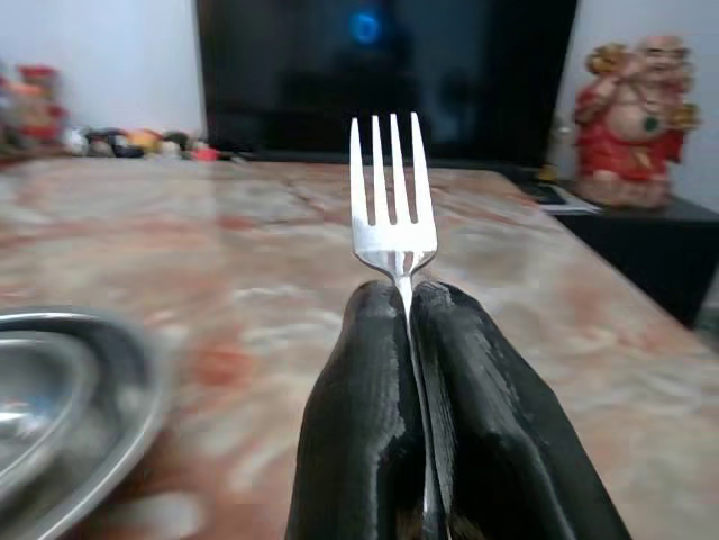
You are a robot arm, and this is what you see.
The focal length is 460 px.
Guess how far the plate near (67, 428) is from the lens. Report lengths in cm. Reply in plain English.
In camera coordinates, the plate near (67, 428) has a depth of 17.9 cm.
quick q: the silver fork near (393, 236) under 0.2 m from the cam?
yes
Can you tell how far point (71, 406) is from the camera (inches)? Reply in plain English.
Point (71, 406) is at a depth of 7.4 in.
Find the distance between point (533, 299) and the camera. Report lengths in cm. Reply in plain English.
The depth of point (533, 299) is 38.4 cm.
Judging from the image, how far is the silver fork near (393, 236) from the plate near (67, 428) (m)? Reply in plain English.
From the silver fork near (393, 236) to the plate near (67, 428) it is 0.155 m.
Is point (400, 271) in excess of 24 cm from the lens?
no
